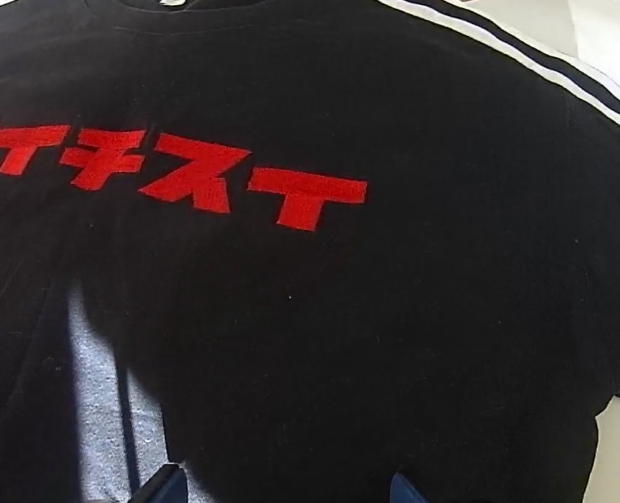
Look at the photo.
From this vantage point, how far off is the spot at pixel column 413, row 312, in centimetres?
The spot at pixel column 413, row 312 sits about 19.0 cm away.
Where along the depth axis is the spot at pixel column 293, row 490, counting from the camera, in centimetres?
Estimated at 16.0 cm.
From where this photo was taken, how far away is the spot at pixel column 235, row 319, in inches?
That's 7.5 in.
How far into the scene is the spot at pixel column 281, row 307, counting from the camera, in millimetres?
Approximately 192 mm.
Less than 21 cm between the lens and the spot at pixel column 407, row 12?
No
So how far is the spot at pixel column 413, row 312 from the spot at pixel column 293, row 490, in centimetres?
Best guess: 7.4 cm.
